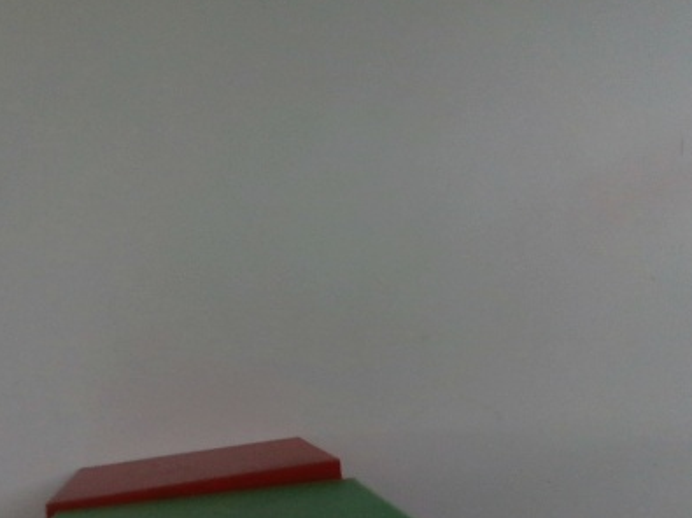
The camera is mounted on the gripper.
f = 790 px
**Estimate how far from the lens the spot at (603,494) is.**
The depth is 18.1cm.

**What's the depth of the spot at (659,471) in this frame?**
Estimated at 18.1cm.

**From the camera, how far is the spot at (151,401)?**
Roughly 17.8cm.

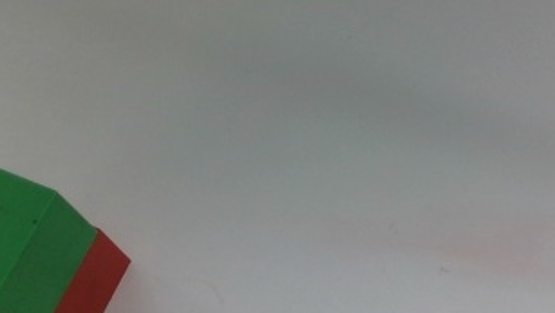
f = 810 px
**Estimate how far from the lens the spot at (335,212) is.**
The depth is 40.8cm.

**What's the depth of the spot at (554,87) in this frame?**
Estimated at 42.3cm.

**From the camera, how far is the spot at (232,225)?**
Roughly 41.2cm.

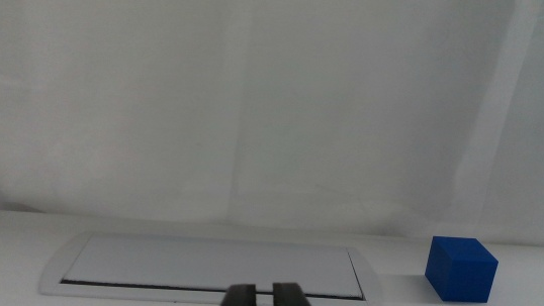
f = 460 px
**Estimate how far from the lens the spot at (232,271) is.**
The depth is 46.7cm.

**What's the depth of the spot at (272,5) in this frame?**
Estimated at 47.8cm.

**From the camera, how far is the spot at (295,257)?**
Roughly 50.3cm.

